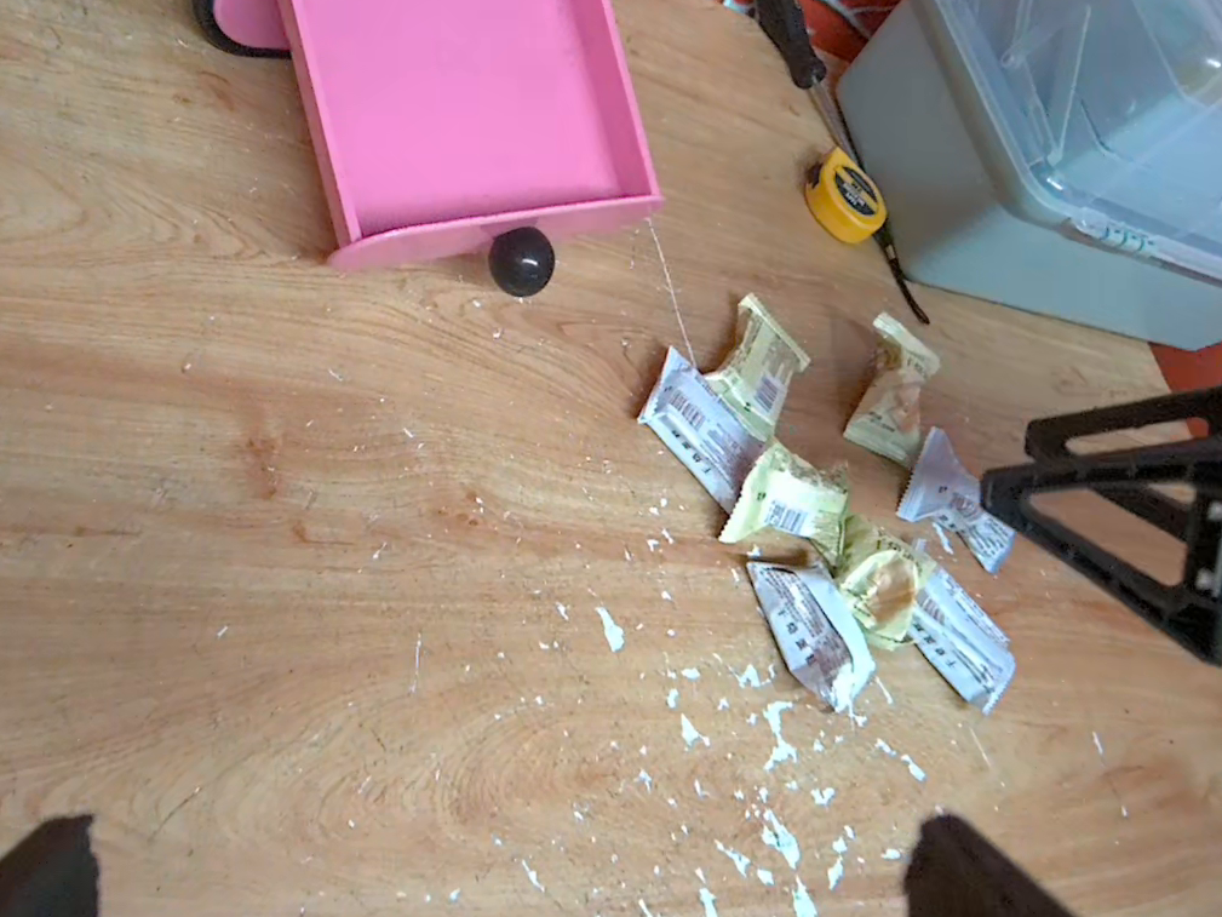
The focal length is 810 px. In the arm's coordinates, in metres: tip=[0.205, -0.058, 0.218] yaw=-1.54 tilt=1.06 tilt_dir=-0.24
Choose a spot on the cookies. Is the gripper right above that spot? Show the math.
Cookies: at (815, 509)
Going straight down, the gripper lands at: (218, 883)
Gap right in the picture ≈ 0.260 m
Gap up in the picture ≈ 0.154 m
Picture right, in the arm's axes = (cos(yaw), sin(yaw)) = (cos(-1.54), sin(-1.54)) = (0.031, -1.000)
Picture up, in the arm's axes = (-sin(yaw), cos(yaw)) = (1.000, 0.031)
Move = gap right * picture right + gap up * picture up = 0.260 * (0.031, -1.000) + 0.154 * (1.000, 0.031) = (0.162, -0.255) m
New position = tip + move = (0.205, -0.058) + (0.162, -0.255) = (0.367, -0.313) m
Length of the move = sqrt(0.162^2 + (-0.255)^2) = 0.302 m
Lined up (within 0.02 m)? 0.302 >= 0.02, so no
